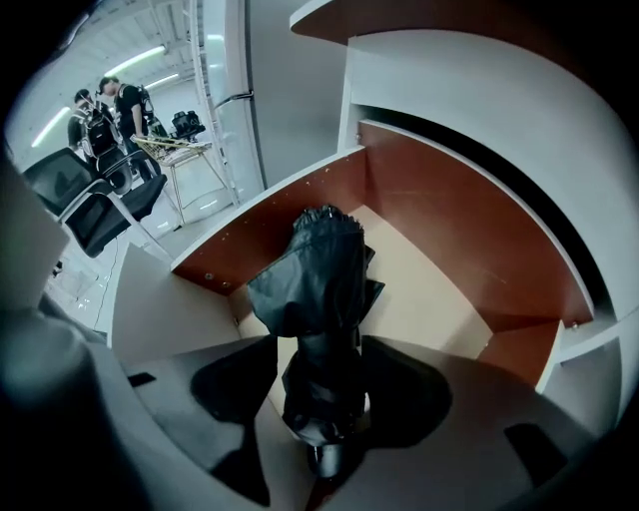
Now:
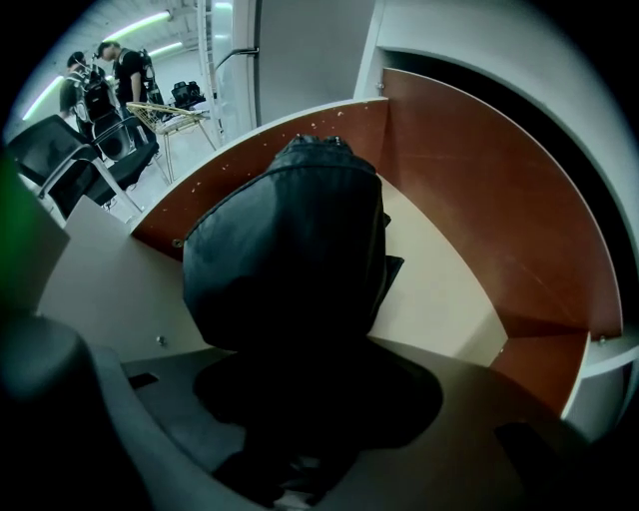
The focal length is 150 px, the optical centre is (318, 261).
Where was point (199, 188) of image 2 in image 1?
[227, 236]
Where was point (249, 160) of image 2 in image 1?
[263, 214]
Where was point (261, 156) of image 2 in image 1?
[271, 209]
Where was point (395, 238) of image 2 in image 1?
[379, 259]
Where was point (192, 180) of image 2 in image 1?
[222, 232]
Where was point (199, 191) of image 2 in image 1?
[227, 238]
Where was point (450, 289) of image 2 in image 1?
[430, 297]
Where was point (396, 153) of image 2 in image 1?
[377, 189]
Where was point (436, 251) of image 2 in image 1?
[416, 266]
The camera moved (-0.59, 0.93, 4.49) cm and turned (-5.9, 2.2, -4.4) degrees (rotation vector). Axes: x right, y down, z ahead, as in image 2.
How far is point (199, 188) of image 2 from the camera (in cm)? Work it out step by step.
Match in image 1: (227, 236)
Lens distortion: too large to triangulate
Depth ≈ 9.3 cm
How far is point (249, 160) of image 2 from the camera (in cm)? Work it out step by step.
Match in image 1: (263, 214)
Lens distortion: too large to triangulate
Depth ≈ 9.8 cm
